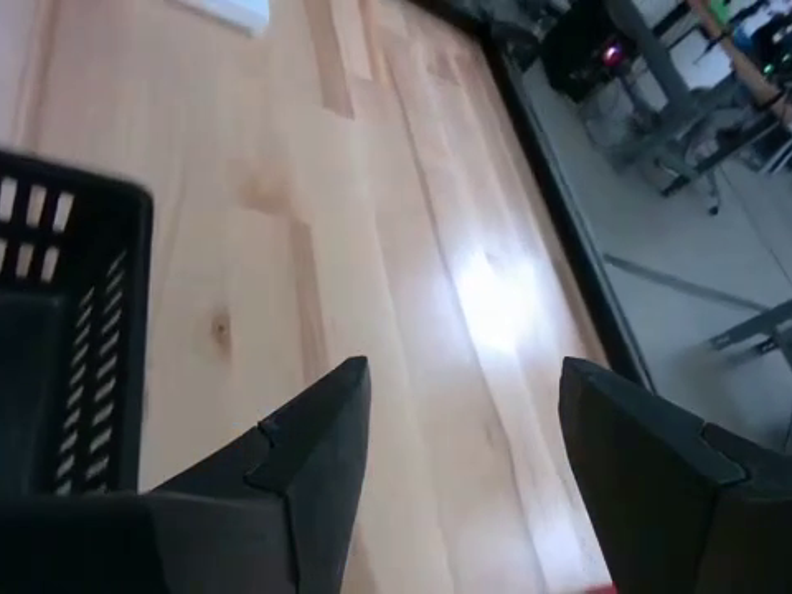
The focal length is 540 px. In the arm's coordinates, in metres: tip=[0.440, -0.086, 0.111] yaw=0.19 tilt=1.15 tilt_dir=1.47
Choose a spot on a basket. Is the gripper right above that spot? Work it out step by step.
Basket: at (25, 231)
Spot straight below the gripper: (260, 533)
Error right in the picture: about -0.101 m
Error up in the picture: about 0.061 m
Picture right, in the arm's axes = (cos(yaw), sin(yaw)) = (cos(0.19), sin(0.19)) = (0.982, 0.189)
Picture up, in the arm's axes = (-sin(yaw), cos(yaw)) = (-0.189, 0.982)
Move = error right * picture right + error up * picture up = -0.101 * (0.982, 0.189) + 0.061 * (-0.189, 0.982) = (-0.111, 0.041) m
Target = tip + move = (0.440, -0.086) + (-0.111, 0.041) = (0.329, -0.045) m
Distance to move = sqrt((-0.111)^2 + 0.041^2) = 0.118 m
Lined up (within 0.02 m)? 0.118 >= 0.02, so no
